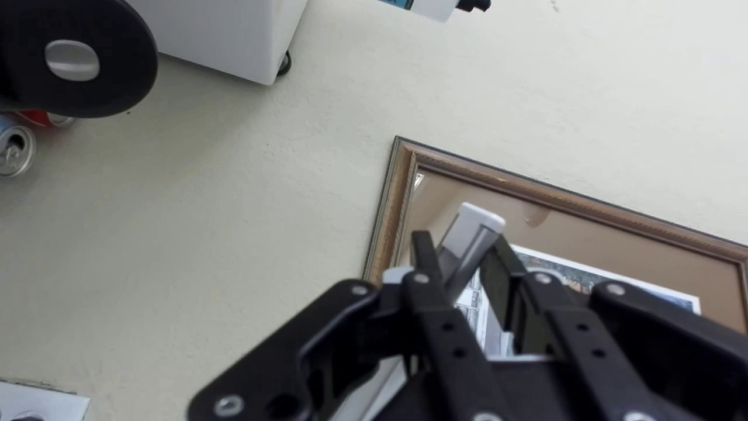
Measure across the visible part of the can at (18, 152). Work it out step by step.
True size ≈ 5.4 cm
Endpoints: (18, 122), (18, 175)
Size in the image = 175 - 122 = 53 px
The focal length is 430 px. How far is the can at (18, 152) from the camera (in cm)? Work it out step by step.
Depth = focal length · true size / size in the image = 430 · 5.4 / 53 = 43.8 cm
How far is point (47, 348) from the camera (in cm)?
40.2
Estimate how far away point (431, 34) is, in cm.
67.1
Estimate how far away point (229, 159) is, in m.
0.514
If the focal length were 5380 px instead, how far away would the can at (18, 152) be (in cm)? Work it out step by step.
Depth = focal length · true size / size in the image = 5380 · 5.4 / 53 = 548.2 cm
